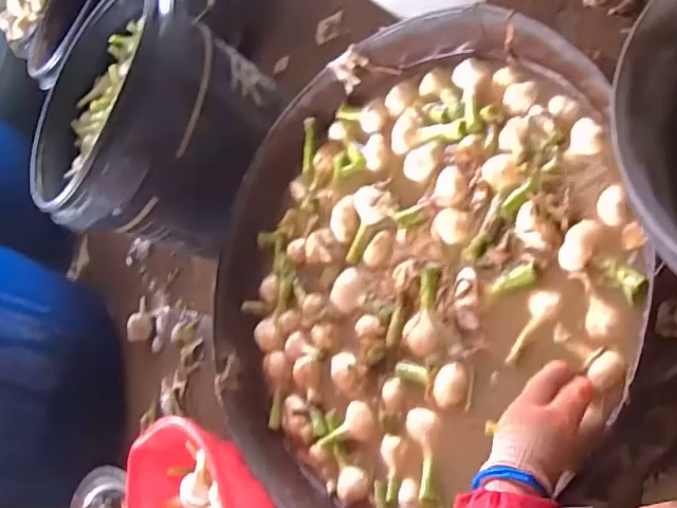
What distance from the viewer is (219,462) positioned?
0.72 m

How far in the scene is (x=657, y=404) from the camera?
617 mm

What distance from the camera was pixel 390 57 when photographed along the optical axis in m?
0.83

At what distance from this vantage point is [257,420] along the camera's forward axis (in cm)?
84.3

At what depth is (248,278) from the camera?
920 mm

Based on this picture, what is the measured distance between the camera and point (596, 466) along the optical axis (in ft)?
2.10

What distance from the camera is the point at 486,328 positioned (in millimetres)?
653

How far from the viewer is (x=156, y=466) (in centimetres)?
84.9
